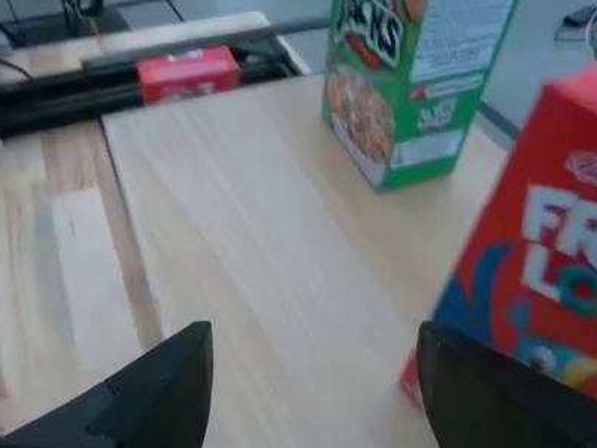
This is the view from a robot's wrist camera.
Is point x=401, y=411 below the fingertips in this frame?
Yep.
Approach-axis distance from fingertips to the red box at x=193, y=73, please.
About 0.287 m along the axis.
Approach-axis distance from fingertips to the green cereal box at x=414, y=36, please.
About 0.098 m along the axis.
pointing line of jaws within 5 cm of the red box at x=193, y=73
nope
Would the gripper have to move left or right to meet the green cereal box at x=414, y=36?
Easy: right.
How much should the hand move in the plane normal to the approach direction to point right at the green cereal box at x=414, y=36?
Move 0.041 m to the right and 0.072 m up.
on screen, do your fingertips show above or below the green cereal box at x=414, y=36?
In the image, the fingertips are below the green cereal box at x=414, y=36.
